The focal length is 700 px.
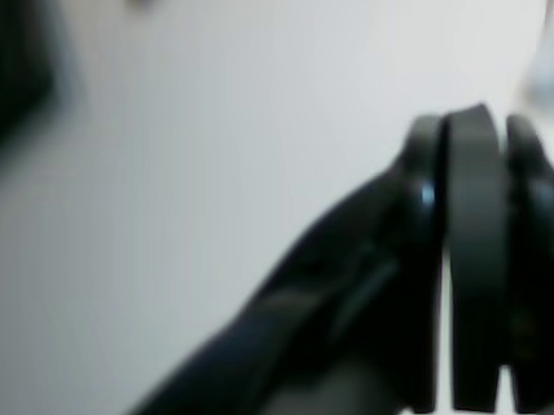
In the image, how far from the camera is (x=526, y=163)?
9.9cm

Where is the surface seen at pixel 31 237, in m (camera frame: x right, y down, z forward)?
(-0.146, 0.018, 0.496)

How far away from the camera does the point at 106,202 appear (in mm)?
467

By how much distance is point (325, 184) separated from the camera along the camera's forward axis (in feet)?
1.145

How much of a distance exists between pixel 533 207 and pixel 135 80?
468 millimetres

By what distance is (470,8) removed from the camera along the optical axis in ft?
1.127

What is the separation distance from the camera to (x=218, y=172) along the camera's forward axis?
1.363 ft

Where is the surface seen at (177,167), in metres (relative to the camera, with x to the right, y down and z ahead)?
(-0.054, -0.024, 0.441)

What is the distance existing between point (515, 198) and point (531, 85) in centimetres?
21.0

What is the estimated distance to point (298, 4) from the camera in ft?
1.540

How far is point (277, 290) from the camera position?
85 mm

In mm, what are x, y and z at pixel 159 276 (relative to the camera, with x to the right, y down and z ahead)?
(-57, 36, 396)

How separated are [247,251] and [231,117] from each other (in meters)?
0.108

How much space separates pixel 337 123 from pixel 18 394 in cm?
21.9

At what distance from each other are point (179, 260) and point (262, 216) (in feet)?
0.176

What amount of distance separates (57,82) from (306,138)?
284mm

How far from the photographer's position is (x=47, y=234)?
487 millimetres

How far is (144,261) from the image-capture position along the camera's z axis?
411 millimetres
